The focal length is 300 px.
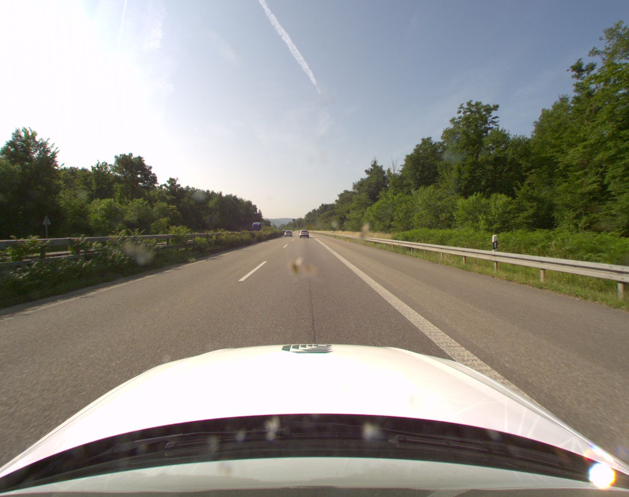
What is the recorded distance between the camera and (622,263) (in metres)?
7.71

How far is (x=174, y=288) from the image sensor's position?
326 inches

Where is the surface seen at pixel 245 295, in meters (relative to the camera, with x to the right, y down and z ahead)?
(-1.64, 1.09, 7.23)

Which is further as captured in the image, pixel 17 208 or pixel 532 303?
pixel 17 208

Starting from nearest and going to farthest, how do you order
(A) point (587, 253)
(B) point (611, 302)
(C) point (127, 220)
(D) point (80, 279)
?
(B) point (611, 302)
(A) point (587, 253)
(D) point (80, 279)
(C) point (127, 220)

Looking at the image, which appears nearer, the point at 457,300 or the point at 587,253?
the point at 457,300

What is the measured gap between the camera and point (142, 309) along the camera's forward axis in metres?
5.98

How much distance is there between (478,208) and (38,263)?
29.4 meters

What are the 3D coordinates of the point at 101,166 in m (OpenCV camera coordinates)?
(-47.92, -18.08, 65.29)

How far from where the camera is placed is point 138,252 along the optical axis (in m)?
11.8

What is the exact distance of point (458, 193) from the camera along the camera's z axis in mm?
38579

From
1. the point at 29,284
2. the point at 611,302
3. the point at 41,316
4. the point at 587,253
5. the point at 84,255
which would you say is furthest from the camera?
the point at 84,255

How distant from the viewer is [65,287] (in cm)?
777

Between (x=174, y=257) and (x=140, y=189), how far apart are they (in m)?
68.7

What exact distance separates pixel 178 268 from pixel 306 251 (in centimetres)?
1019

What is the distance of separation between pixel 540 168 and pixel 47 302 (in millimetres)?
49685

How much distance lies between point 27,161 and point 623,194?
54.0 m

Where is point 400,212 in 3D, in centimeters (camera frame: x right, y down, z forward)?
(1199, -511, 4307)

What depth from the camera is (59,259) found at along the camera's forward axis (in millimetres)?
8533

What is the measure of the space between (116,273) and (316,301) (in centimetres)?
774

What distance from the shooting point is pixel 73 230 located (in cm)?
4229

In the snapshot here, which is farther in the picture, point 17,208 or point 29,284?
point 17,208

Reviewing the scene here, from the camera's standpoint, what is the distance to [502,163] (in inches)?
2157
